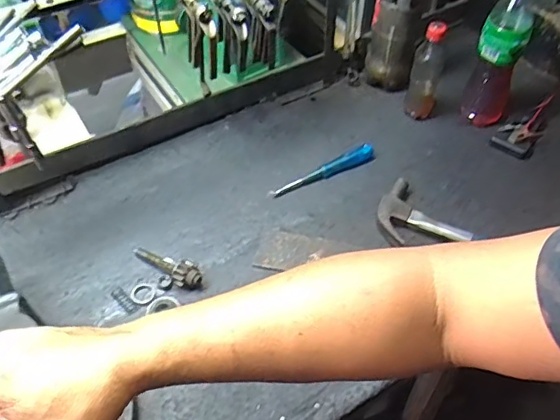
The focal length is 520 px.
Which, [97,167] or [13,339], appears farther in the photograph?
[97,167]

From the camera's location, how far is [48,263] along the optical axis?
32.68 inches

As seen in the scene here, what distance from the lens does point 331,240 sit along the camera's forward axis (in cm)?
82.5

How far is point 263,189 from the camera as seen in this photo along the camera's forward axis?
904mm

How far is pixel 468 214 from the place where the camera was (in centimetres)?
86.3

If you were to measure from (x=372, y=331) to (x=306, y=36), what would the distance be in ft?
3.677

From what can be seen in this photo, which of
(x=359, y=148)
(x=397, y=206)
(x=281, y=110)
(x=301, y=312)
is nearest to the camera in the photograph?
(x=301, y=312)

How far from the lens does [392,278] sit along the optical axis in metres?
0.382

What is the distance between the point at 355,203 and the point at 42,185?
533 mm

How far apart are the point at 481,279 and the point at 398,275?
5.9 centimetres

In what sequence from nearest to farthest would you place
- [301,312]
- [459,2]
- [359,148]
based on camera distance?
[301,312] < [359,148] < [459,2]

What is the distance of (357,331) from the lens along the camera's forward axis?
0.369 metres

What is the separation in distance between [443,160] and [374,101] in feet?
0.637

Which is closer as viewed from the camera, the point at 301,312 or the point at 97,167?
the point at 301,312

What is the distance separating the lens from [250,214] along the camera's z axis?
0.874 meters

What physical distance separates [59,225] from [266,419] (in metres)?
0.476

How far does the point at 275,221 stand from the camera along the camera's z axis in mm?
861

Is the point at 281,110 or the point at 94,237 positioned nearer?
the point at 94,237

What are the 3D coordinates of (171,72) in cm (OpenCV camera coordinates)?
(-25.1, -32.0, 122.7)

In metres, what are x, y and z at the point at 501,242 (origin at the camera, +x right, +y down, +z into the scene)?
(0.164, 0.024, 0.379)

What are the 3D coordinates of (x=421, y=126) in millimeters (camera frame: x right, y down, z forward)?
(272, -160, 994)

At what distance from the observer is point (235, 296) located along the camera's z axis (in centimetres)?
41.6

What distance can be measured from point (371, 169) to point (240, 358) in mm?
598
